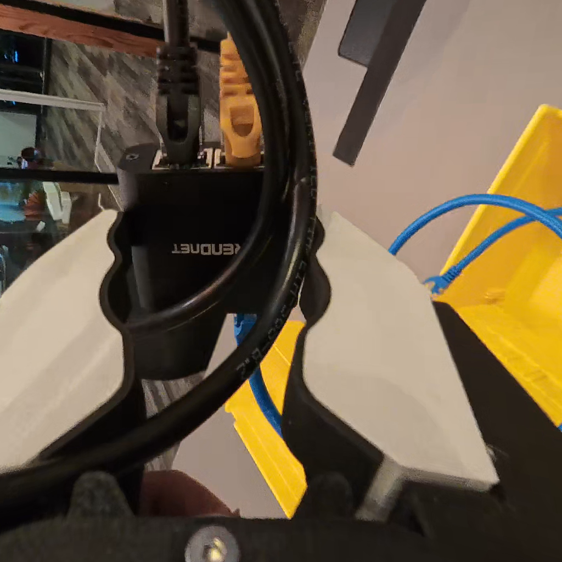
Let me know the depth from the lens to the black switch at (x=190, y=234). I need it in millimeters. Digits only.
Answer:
124
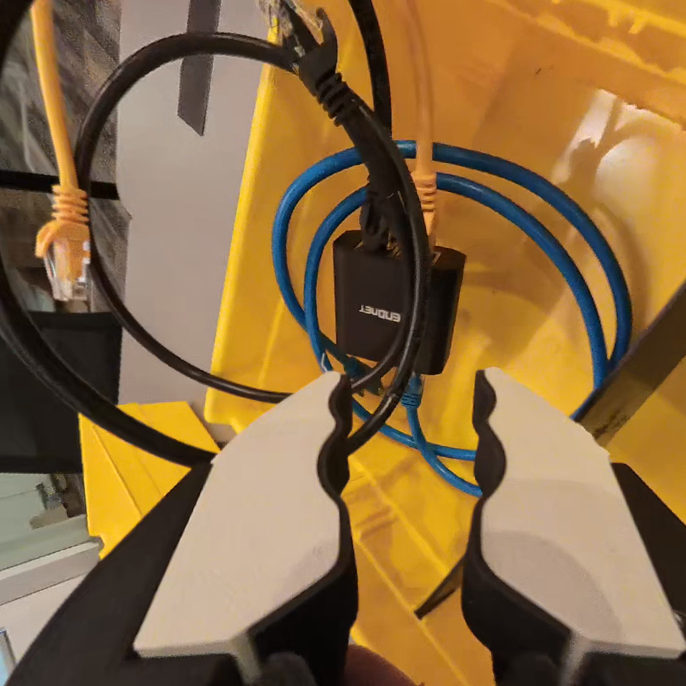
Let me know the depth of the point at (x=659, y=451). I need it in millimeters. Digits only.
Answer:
169
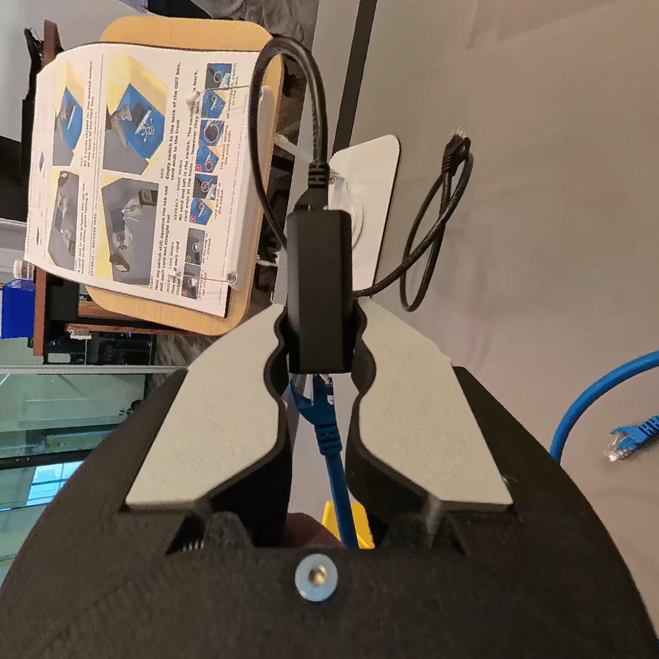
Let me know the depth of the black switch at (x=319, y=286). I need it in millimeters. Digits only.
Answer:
109
